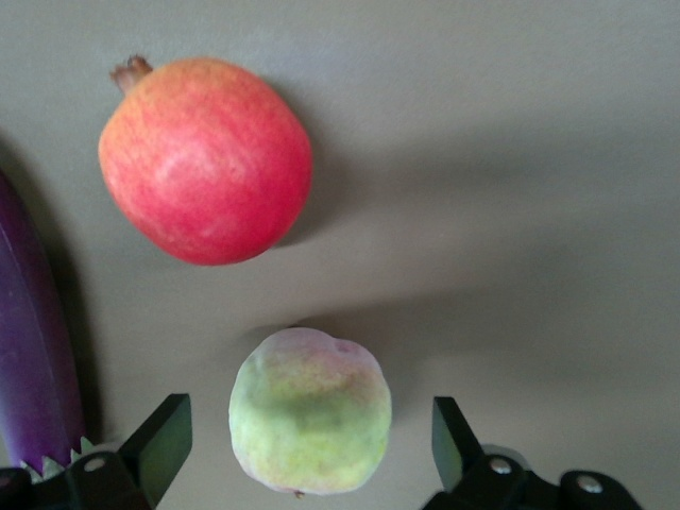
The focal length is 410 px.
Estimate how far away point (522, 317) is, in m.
0.218
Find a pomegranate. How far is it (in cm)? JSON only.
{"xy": [206, 153], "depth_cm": 13.0}
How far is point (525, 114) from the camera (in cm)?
18.9
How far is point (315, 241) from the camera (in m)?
0.212
